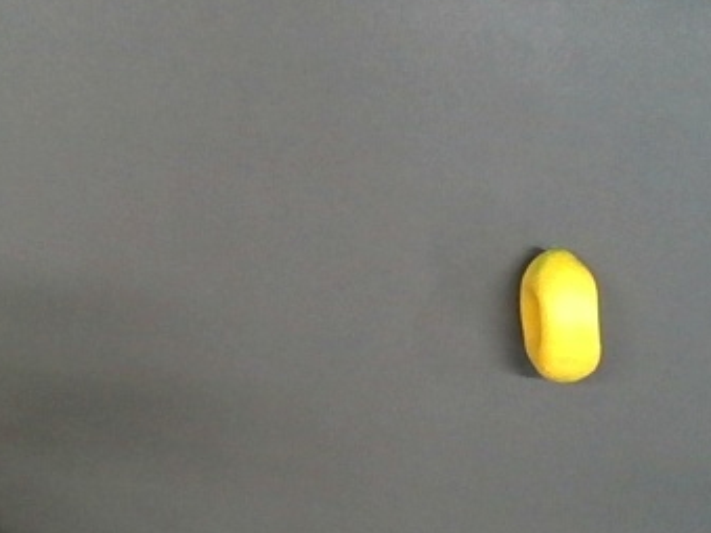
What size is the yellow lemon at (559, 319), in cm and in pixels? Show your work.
Actual size ≈ 8.2 cm
Edge pixels: (555, 251), (564, 380)
Size in the image = √((564 - 555)² + (380 - 251)²) = 129 px
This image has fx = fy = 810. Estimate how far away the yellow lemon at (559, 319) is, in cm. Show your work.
Distance from the camera = focal length × actual size / size in the image = 810 × 8.2 / 129 = 51.5 cm
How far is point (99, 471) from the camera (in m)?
0.589
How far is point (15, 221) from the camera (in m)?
0.544
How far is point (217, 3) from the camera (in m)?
0.502
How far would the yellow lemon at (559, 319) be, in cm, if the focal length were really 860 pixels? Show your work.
Distance from the camera = focal length × actual size / size in the image = 860 × 8.2 / 129 = 54.7 cm
